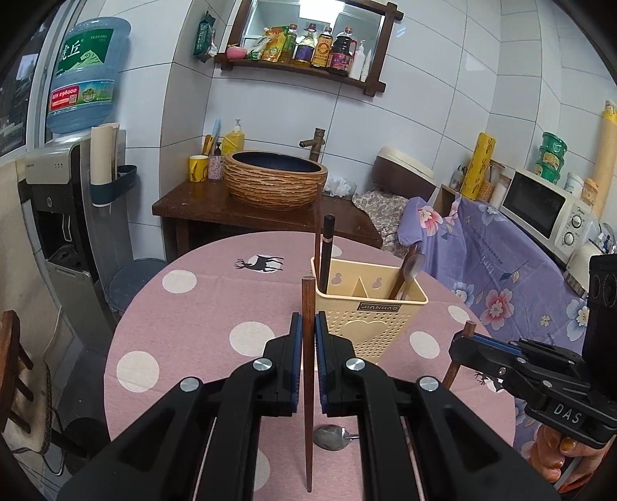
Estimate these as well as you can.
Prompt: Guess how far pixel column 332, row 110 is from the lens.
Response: Approx. 91.8 cm.

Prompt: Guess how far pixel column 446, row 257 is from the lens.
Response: Approx. 77.6 cm.

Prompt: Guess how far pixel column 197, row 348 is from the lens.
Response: Approx. 30.1 cm.

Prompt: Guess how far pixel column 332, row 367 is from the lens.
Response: Approx. 7.8 cm.

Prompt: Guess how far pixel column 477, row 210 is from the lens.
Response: Approx. 86.0 cm.

